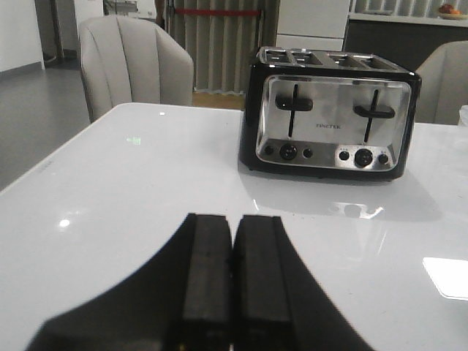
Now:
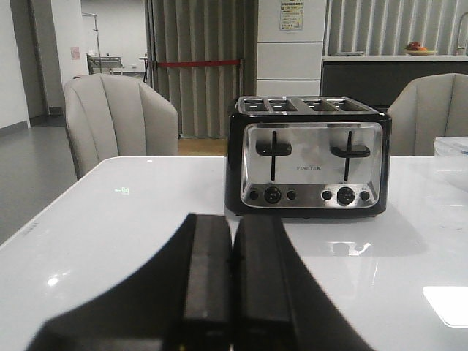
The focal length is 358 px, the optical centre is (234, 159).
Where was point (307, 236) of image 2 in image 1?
[319, 196]
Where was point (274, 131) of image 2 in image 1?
[296, 84]
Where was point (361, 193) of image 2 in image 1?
[380, 156]
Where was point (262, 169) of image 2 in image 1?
[279, 124]
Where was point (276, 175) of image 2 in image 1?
[293, 132]
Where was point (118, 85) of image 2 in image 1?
[134, 29]
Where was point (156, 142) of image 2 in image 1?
[170, 91]
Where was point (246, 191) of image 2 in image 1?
[262, 146]
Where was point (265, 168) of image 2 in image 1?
[282, 124]
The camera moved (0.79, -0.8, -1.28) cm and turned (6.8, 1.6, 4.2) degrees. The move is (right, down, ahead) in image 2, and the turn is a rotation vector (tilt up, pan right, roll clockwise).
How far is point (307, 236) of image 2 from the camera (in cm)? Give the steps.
In image 1: (319, 196)
Lens distortion: small
Corrected for the turn = (319, 196) rotated by (-6.8, -1.6, -4.2) degrees = (314, 233)
Shift in x = 314 - 307 = 7 px, too small to triangulate
Depth ≈ 53.8 cm
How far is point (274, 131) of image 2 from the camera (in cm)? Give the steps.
In image 1: (296, 84)
Lens distortion: small
Corrected for the turn = (296, 84) rotated by (-6.8, -1.6, -4.2) degrees = (281, 124)
Shift in x = 281 - 274 = 7 px, too small to triangulate
Depth ≈ 54.4 cm
